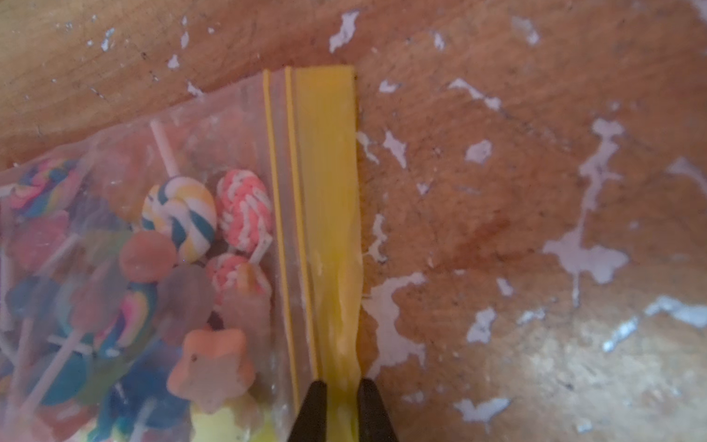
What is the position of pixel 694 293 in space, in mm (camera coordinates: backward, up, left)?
(-76, -16, -78)

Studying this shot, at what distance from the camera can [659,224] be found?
0.251 ft

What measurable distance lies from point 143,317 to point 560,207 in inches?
4.77

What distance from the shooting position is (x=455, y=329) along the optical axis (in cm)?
9.0

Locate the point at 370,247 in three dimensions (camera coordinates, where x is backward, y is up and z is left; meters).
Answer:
(-0.094, -0.007, -0.005)

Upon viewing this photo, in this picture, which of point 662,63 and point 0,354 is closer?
point 662,63

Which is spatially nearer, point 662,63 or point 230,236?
point 662,63

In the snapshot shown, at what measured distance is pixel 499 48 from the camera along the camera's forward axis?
81mm

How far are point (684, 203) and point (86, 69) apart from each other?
190 millimetres

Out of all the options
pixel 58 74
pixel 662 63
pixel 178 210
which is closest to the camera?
pixel 662 63

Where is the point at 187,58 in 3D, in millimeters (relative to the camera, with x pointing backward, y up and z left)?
(-104, 52, 57)

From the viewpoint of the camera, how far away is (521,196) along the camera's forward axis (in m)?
0.08

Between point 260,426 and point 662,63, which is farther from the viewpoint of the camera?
point 260,426

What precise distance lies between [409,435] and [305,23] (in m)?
0.12

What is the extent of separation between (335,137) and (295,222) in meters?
0.03

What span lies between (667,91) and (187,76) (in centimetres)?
13.2

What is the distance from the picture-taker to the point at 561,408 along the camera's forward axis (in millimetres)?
85

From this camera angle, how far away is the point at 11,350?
9.9 cm

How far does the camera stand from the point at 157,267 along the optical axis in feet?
0.31

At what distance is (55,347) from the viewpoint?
0.317 feet

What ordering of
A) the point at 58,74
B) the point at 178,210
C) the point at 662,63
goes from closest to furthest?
the point at 662,63
the point at 178,210
the point at 58,74

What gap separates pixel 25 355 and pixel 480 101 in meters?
0.16

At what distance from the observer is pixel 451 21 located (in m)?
0.08
